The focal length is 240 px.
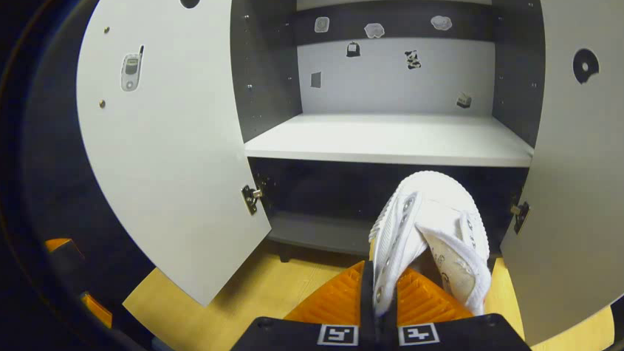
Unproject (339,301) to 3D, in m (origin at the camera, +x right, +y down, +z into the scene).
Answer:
(0.008, 0.069, 0.099)

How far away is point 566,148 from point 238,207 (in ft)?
1.606

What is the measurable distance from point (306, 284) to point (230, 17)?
24.39 inches

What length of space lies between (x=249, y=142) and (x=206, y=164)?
117 millimetres

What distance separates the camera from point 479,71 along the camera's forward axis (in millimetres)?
387

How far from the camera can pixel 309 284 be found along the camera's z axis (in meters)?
0.487

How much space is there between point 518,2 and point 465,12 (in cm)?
18.1

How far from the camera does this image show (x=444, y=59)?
41.3 centimetres

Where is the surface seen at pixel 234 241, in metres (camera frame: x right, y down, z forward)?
(-0.146, 0.133, 0.396)

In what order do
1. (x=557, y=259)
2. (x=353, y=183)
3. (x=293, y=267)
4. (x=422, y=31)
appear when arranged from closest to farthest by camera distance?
(x=557, y=259) < (x=422, y=31) < (x=293, y=267) < (x=353, y=183)

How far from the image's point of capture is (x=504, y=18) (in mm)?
240

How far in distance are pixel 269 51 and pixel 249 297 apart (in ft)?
2.012

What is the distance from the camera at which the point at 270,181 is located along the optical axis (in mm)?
509

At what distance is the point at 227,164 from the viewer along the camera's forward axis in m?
0.381

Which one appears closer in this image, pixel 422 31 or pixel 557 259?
pixel 557 259

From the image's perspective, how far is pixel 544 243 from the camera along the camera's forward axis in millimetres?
169

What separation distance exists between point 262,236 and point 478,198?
488mm

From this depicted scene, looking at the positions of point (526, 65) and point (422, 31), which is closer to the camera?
point (526, 65)

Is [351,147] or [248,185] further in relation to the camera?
[248,185]

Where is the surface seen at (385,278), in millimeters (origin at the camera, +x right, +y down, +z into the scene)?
(34, 62, 108)

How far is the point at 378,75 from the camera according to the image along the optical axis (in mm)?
503

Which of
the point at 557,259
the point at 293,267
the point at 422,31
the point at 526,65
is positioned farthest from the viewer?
the point at 293,267

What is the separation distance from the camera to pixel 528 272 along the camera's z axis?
0.191 meters
